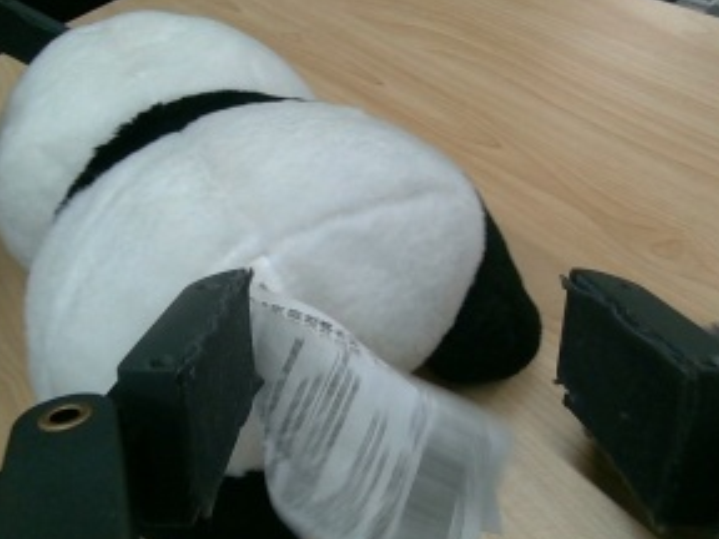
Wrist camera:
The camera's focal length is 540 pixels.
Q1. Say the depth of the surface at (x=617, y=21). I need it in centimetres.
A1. 36.3 centimetres

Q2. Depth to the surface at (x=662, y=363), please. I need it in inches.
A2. 2.8 inches

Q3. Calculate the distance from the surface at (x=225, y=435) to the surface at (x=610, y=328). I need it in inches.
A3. 2.4 inches

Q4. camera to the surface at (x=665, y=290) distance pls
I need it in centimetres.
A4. 23.4 centimetres

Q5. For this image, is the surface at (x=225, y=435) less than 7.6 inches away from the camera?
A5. yes

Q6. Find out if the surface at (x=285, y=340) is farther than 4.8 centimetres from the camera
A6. yes

